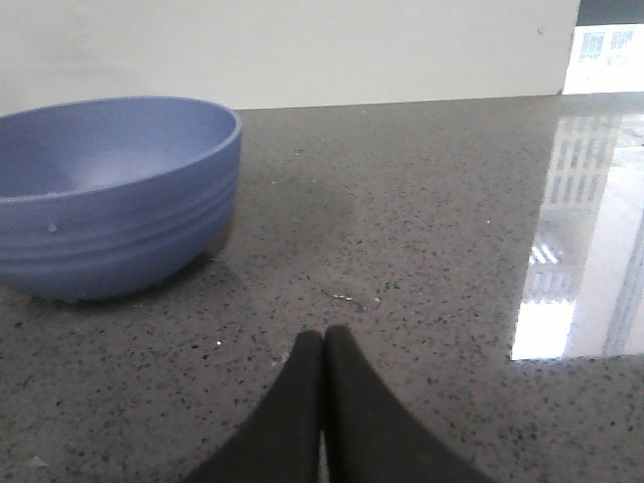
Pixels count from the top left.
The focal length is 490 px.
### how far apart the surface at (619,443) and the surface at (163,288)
8.0 inches

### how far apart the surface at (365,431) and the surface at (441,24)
21.0 inches

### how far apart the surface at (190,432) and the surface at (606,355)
6.4 inches

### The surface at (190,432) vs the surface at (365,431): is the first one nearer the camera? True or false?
false

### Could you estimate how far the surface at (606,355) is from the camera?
7.9 inches

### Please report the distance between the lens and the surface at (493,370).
7.7 inches

